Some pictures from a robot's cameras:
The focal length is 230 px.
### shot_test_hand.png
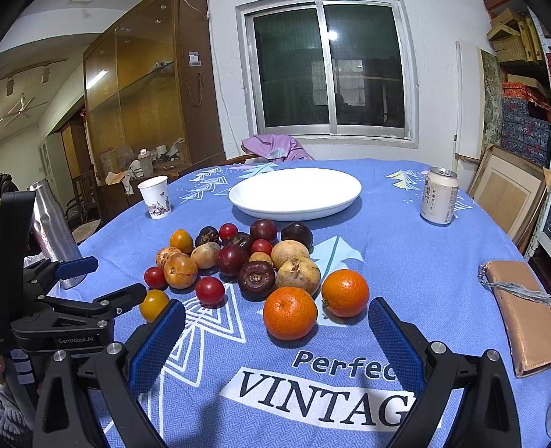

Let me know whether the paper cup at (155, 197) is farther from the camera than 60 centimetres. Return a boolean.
false
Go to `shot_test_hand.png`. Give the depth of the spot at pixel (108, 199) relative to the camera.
146.4 centimetres
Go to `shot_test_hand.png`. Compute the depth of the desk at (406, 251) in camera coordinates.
27.6 centimetres
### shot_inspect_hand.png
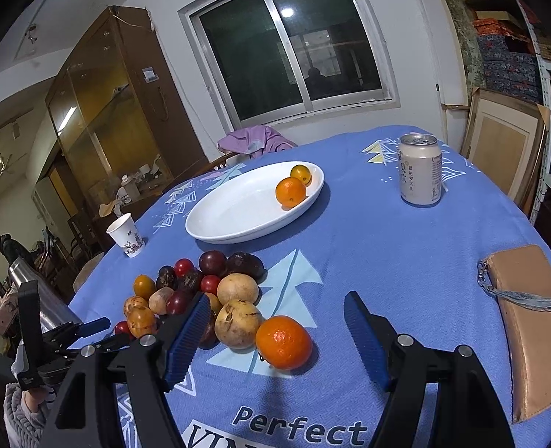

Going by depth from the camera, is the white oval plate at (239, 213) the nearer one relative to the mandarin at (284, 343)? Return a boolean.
false
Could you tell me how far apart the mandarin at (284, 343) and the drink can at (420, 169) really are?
25.4 centimetres
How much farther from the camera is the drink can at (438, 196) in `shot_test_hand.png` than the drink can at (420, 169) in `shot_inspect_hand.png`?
5.9 centimetres
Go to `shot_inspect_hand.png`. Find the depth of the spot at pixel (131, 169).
169.0 centimetres
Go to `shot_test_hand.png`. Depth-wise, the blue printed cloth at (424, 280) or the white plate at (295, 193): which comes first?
the blue printed cloth
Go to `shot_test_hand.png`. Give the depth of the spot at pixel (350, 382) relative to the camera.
13.5 centimetres
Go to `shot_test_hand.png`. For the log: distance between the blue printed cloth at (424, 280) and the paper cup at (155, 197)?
50.8 centimetres
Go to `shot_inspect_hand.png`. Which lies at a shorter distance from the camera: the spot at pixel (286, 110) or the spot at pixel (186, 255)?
the spot at pixel (186, 255)
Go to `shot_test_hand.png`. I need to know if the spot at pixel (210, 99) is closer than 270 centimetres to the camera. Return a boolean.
true
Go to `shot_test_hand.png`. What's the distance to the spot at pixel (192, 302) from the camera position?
23.6 centimetres
